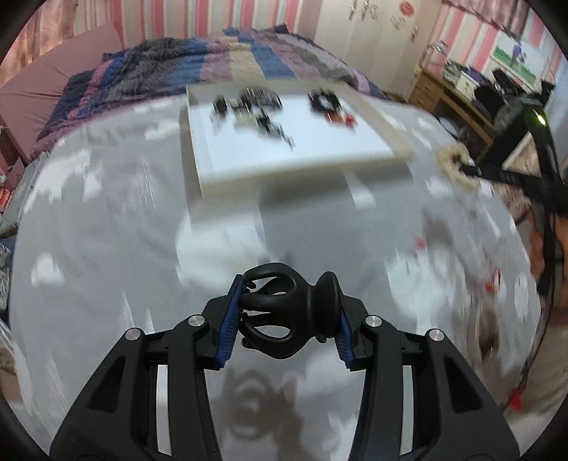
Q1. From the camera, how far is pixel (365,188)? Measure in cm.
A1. 27.6 centimetres

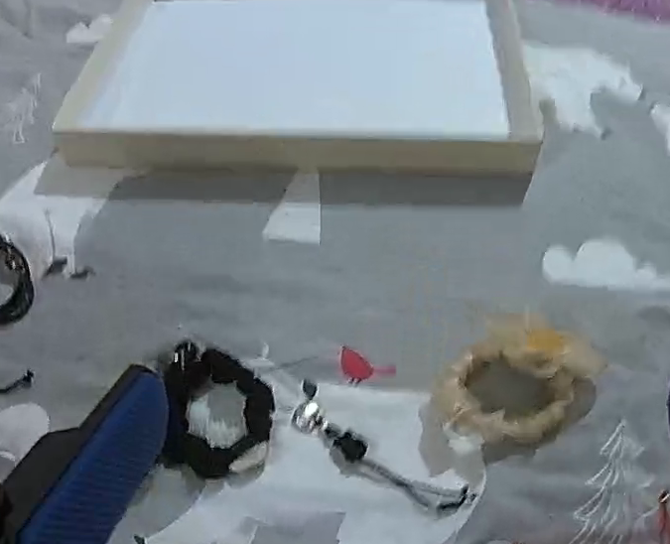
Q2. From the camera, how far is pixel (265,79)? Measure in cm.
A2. 45.1 centimetres

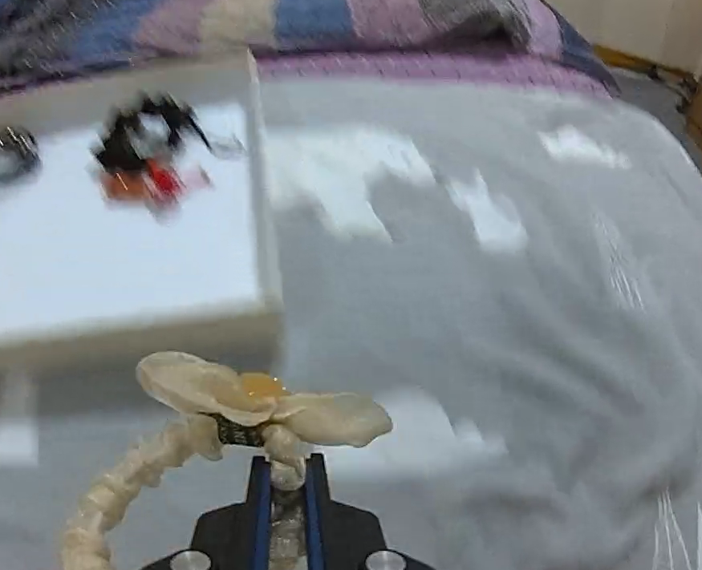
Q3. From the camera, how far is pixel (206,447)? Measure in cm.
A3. 11.6 centimetres

